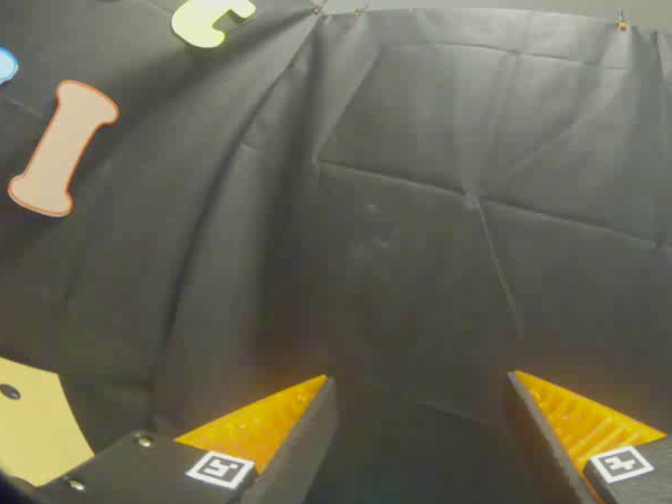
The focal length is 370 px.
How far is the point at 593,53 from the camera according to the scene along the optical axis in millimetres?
357

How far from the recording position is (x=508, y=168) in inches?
16.48

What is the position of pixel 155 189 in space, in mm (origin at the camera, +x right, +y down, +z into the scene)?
(-329, -115, 575)

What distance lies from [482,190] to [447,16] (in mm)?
438

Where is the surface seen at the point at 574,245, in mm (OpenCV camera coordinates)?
(279, -4, 354)

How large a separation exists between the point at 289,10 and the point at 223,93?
1.014 feet

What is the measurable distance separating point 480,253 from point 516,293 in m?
0.075

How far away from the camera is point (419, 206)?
48.0 cm

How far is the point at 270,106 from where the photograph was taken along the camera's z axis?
0.643 metres

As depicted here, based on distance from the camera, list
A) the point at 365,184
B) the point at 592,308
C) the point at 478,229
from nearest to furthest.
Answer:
the point at 592,308
the point at 478,229
the point at 365,184

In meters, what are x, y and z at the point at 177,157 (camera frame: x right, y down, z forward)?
(-0.300, -0.184, 0.590)

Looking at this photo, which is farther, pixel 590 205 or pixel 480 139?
pixel 480 139

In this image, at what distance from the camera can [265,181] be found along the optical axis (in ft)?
2.028

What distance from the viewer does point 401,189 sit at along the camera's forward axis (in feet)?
1.637

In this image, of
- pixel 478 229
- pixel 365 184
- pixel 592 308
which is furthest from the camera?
pixel 365 184

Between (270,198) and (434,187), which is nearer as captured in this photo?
(434,187)

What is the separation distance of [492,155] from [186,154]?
52.1 centimetres

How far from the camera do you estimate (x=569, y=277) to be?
13.93 inches

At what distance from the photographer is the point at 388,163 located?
0.521m

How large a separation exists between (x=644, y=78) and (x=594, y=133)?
0.150 meters

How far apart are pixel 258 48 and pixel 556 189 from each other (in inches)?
26.36

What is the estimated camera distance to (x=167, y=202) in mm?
583

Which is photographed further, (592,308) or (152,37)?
(152,37)
